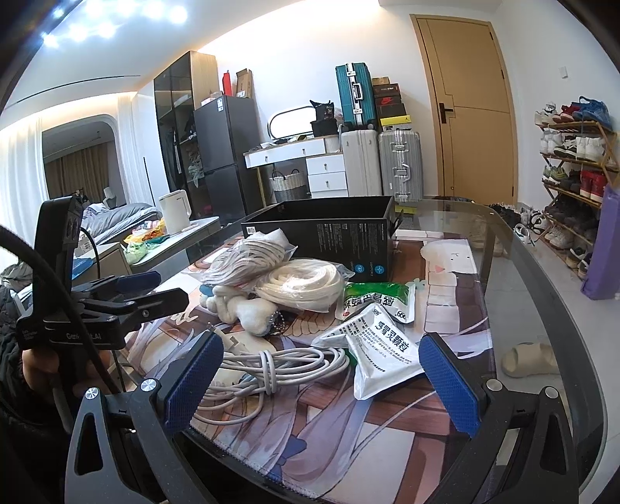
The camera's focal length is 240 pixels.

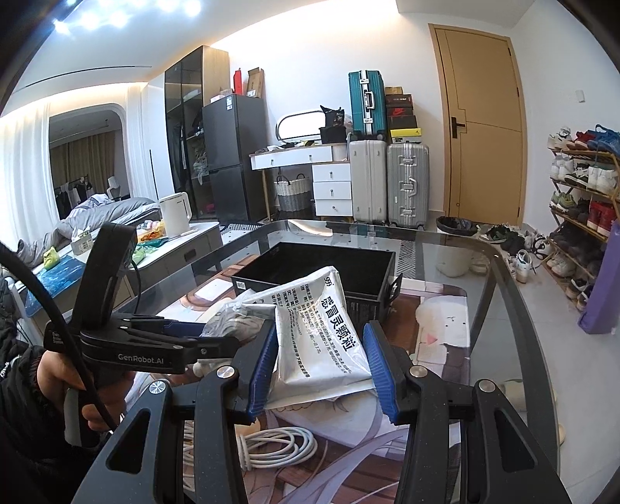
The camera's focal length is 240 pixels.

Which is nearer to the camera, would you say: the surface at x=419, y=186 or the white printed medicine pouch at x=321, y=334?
The white printed medicine pouch at x=321, y=334.
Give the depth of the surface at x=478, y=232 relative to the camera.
1034 mm.
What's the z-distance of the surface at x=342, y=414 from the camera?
183 mm.
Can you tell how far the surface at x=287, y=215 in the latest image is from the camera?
2292 mm.
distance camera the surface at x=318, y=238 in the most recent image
618 mm.
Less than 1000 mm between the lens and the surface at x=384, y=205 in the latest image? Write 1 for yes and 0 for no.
0
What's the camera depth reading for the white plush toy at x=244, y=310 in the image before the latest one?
210 mm.
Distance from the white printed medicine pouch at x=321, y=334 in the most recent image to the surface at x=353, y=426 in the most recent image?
117 mm.
